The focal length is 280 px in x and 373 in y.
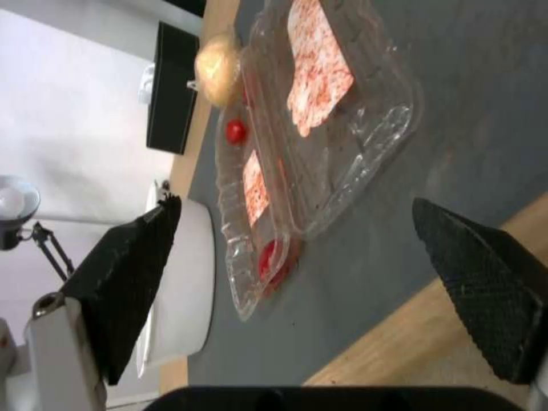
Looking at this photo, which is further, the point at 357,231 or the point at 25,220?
the point at 25,220

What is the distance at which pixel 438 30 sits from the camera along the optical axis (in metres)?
0.143

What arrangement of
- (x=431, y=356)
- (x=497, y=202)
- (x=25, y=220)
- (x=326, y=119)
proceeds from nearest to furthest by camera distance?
(x=497, y=202) < (x=431, y=356) < (x=326, y=119) < (x=25, y=220)

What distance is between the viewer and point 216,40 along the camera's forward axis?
387 mm

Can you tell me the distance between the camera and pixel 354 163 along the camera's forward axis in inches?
7.46

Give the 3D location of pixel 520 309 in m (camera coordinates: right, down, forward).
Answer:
(0.063, 0.021, 0.070)

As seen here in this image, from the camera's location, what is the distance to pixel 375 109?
17.6 centimetres

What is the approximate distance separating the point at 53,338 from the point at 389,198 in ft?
0.515

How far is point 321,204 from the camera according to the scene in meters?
0.216

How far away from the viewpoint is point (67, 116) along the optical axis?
746 mm

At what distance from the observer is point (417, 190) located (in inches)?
5.81

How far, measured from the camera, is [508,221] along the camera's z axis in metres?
0.112

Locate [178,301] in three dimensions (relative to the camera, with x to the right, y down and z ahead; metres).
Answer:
(-0.131, 0.102, 0.381)

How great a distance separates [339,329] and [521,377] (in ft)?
0.415

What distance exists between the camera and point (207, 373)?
1.383 feet

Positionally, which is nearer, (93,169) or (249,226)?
(249,226)

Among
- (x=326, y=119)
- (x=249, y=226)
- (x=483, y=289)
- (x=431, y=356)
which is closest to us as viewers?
(x=483, y=289)

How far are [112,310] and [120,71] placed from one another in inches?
30.67

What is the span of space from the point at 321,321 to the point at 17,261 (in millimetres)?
1142

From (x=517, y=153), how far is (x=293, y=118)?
6.83 inches

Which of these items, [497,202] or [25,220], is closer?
[497,202]

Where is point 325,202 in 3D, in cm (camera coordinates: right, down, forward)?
(3.9, 0.0, 21.2)

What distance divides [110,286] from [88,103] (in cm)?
83.1
